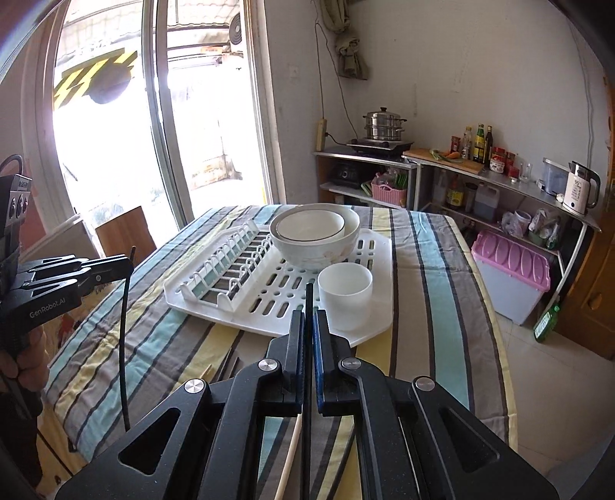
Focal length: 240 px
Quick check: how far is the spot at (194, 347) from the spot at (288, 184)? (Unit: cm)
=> 137.7 centimetres.
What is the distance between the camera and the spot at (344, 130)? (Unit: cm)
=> 162.1 centimetres.
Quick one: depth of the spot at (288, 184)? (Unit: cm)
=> 152.1 centimetres.
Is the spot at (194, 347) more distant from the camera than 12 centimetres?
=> Yes.
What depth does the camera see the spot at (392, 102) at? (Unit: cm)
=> 136.9 centimetres.
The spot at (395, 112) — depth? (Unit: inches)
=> 54.9 inches.
